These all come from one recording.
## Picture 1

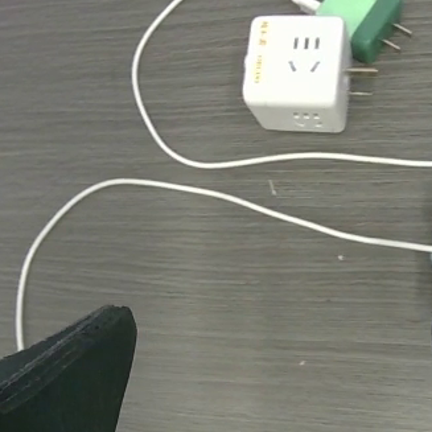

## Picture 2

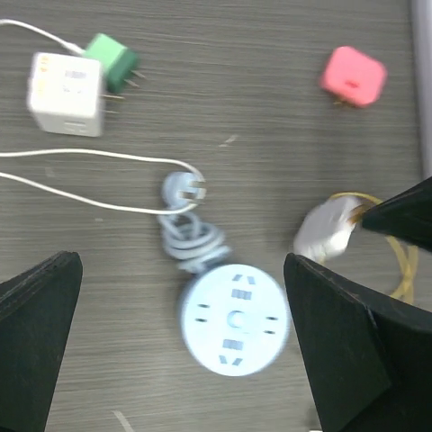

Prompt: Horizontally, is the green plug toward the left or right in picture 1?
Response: Right.

